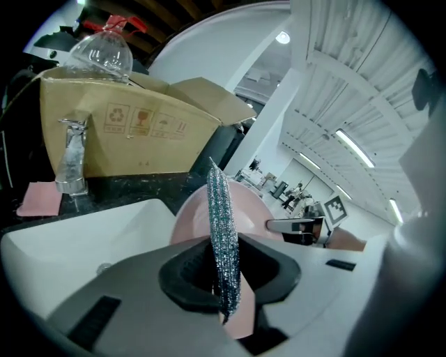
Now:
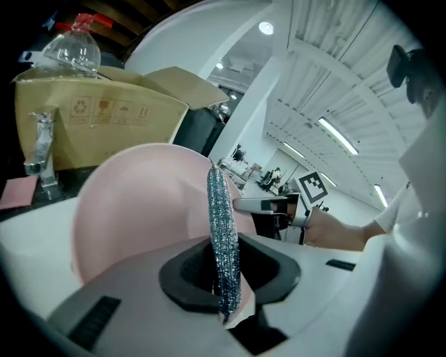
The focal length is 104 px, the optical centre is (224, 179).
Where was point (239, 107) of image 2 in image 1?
[259, 118]
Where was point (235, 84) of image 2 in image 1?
[252, 93]
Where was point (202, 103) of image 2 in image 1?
[233, 120]
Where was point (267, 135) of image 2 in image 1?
[282, 145]
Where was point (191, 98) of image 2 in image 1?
[222, 113]
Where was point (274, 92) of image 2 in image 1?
[293, 103]
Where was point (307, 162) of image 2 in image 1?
[323, 174]
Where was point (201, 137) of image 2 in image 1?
[221, 148]
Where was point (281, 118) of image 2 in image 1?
[297, 129]
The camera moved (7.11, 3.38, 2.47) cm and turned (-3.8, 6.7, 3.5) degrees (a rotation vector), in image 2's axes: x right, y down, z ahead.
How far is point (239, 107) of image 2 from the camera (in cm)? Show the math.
In image 1: (259, 118)
Lens distortion: too large to triangulate
Estimated depth ~ 124.1 cm
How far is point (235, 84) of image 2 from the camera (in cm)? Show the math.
In image 1: (252, 93)
Lens distortion: too large to triangulate
Estimated depth ~ 324.8 cm
